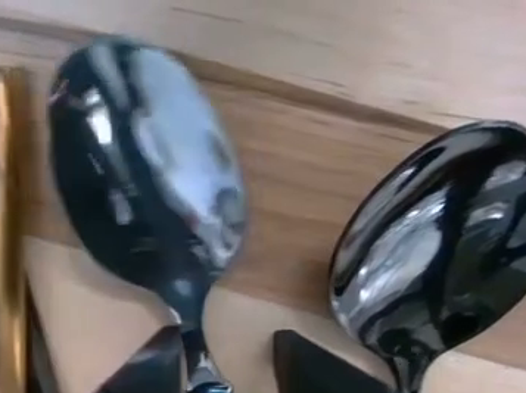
To centre the glossy black metal spoon at (450, 233) by extending the frame, which side should I extend, left or right?
right
If the glossy black metal spoon at (450, 233) slid sideways at a constant speed, which way, right or left, would get it out of the photo sooner?
right
Looking from the bottom of the picture upward, is the silver spoon at (146, 168) seen later than the glossy black metal spoon at (450, 233)?
yes
If the silver spoon at (146, 168) had to be moved to sit on the centre marker, should it go right or left?
right
Which side of the silver spoon at (146, 168) would you tap to send it away from the middle of the picture, left or right?
right
